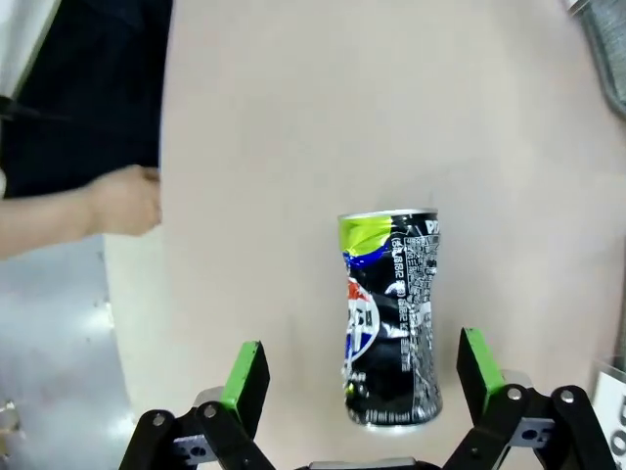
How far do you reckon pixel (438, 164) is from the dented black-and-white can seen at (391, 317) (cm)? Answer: 9.1
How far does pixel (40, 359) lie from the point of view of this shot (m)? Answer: 1.615
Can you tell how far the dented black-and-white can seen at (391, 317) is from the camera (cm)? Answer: 14.9
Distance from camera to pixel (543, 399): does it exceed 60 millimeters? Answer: Yes
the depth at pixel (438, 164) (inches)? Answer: 7.2
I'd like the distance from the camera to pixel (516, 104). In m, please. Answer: 0.170
